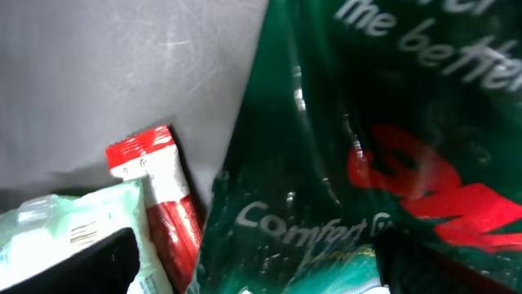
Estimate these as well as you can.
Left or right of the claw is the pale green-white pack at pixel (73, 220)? From what I can see, left.
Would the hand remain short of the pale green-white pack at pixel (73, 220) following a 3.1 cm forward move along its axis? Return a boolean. False
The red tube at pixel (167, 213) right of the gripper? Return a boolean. False
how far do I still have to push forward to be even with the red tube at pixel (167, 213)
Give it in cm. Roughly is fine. The red tube at pixel (167, 213) is 3 cm ahead.
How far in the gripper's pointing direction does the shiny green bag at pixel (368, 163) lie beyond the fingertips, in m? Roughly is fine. Still 0.03 m.
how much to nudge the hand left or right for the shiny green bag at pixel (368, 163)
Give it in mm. Around 48 mm right.
